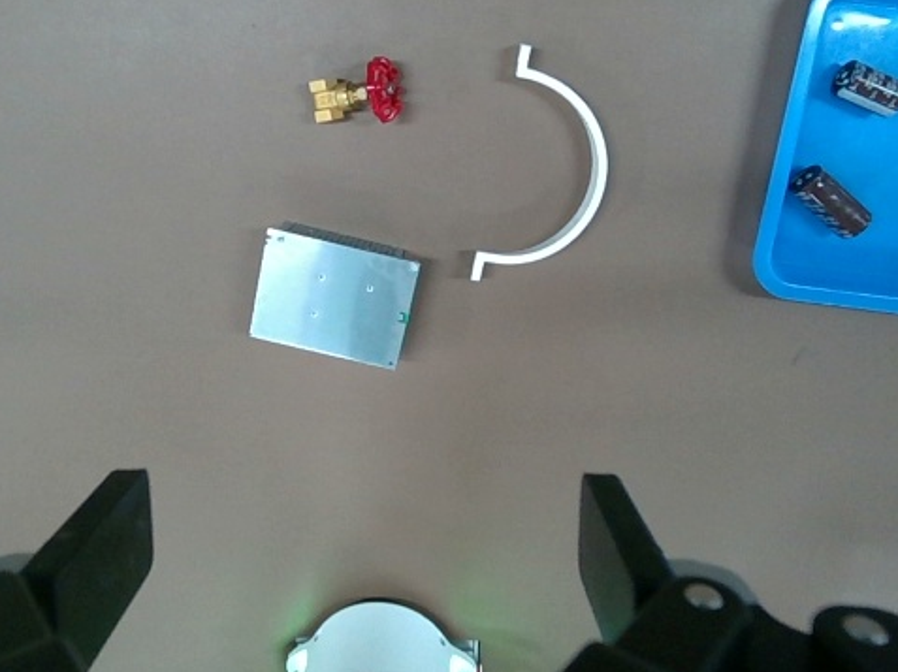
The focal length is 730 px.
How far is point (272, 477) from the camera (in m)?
0.695
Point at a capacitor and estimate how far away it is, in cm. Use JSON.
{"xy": [812, 187], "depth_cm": 58.4}
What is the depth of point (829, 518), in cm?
67.6
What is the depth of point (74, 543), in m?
0.120
